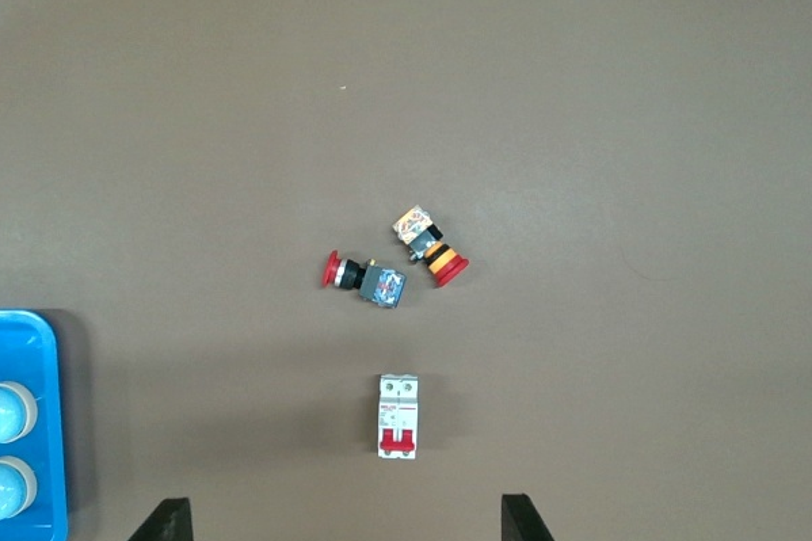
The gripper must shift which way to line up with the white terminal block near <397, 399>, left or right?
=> right
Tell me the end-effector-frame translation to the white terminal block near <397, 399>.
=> 2.9 cm to the right, 5.7 cm down and 32.0 cm forward
